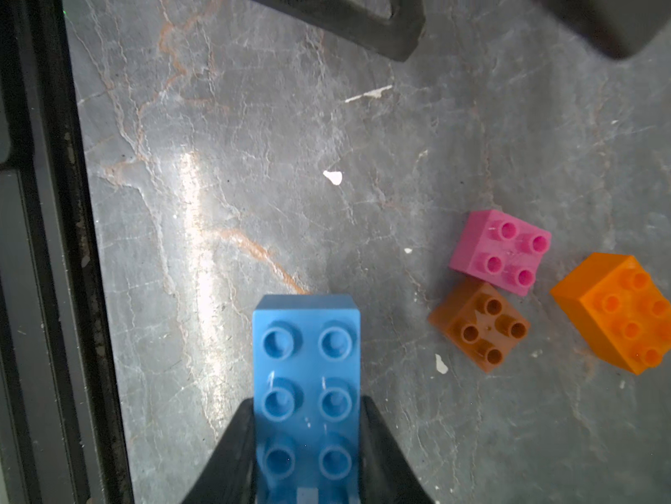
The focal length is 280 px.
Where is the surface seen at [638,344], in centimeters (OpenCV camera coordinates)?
(14.8, 4.3, 15.8)

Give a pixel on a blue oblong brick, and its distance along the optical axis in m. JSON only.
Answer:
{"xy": [304, 349], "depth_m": 0.079}

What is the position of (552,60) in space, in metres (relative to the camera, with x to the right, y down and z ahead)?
(0.113, -0.094, 0.162)

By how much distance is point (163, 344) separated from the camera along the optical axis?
152mm

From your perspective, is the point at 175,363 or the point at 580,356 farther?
the point at 580,356

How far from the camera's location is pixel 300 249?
0.16 m

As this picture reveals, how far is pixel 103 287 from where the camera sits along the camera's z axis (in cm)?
14.6

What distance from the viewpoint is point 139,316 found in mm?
150

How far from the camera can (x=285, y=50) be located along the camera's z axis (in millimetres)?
147

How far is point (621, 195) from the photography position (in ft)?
0.56

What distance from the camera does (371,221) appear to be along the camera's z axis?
0.521ft

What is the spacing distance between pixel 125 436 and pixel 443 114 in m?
0.25

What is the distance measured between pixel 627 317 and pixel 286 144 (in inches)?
7.44

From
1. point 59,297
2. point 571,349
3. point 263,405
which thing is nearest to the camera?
point 263,405

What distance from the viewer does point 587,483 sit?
184mm

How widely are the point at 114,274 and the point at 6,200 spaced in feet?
0.22

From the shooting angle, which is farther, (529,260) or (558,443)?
(558,443)

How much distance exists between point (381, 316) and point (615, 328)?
0.11 m
